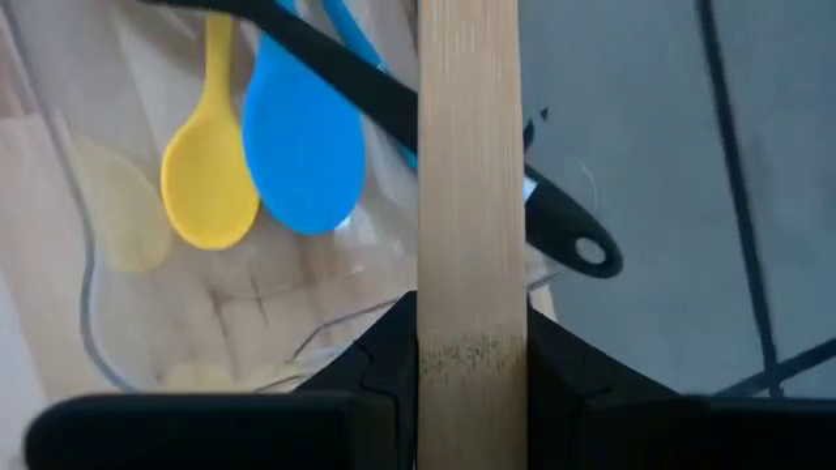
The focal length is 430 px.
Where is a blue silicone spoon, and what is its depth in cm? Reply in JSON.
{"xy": [303, 136], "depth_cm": 20.0}
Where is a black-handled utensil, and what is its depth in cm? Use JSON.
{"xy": [562, 223], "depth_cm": 14.7}
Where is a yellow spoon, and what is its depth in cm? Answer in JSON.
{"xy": [210, 196], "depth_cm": 20.3}
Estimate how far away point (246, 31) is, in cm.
21.4
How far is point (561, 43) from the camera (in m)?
1.318
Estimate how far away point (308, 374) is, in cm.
23.4
